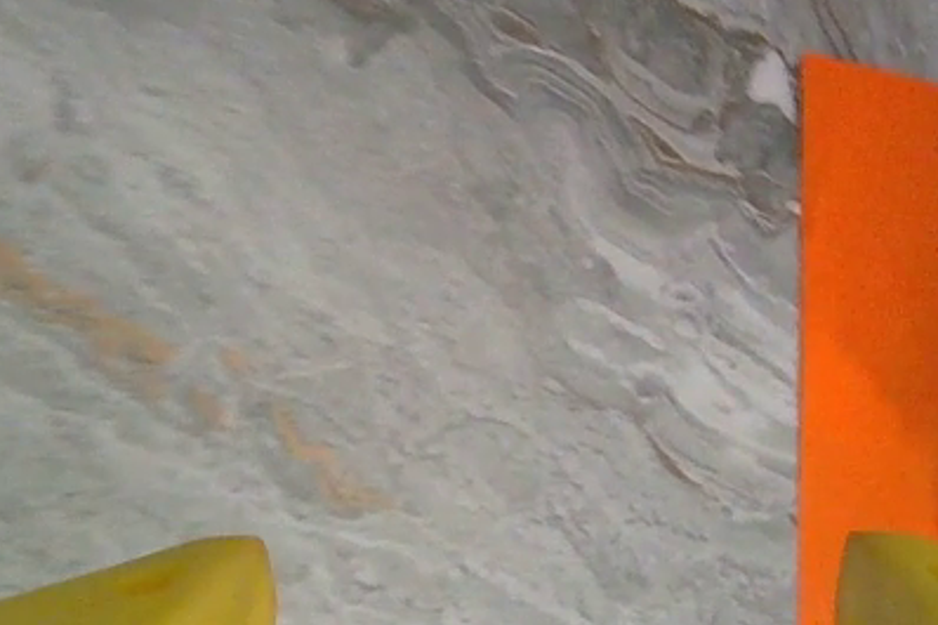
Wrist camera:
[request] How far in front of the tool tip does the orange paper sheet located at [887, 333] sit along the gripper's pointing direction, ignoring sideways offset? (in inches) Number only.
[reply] 7.7
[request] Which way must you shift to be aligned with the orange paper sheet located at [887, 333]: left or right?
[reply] right
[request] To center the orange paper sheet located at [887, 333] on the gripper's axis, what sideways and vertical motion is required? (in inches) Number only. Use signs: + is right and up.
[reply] 4.4, -3.5
